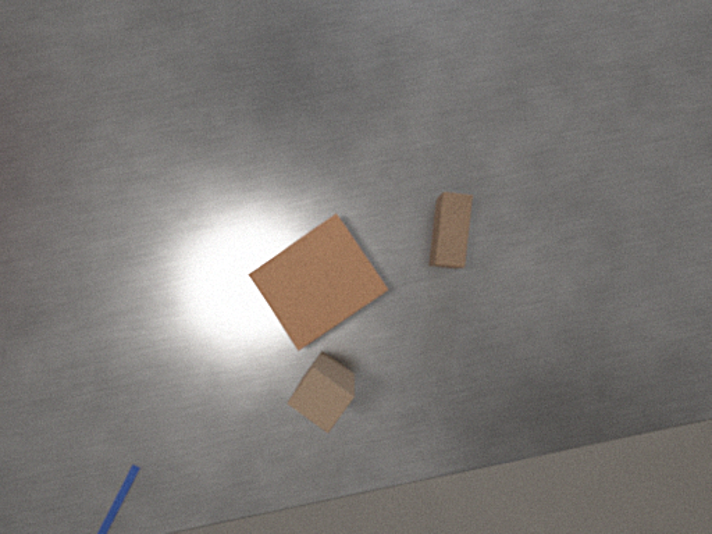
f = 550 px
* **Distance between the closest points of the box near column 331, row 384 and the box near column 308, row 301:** 15 mm
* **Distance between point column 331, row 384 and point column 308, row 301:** 113 mm
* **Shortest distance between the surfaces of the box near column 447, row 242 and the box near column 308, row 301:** 52 mm
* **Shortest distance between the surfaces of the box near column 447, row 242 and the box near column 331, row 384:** 140 mm
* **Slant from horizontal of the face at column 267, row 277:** 0 deg
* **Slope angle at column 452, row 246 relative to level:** 0 deg
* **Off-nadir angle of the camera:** 2 deg
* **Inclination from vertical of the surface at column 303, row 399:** 89 deg
